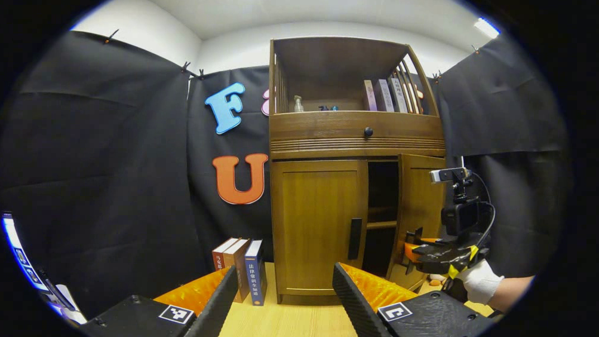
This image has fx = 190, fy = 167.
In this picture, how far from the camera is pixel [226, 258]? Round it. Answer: 51 cm or so.
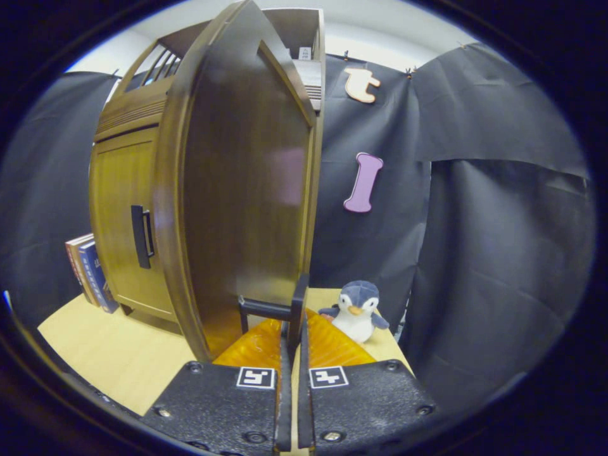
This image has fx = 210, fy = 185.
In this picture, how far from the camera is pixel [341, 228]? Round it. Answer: 94 cm or so.
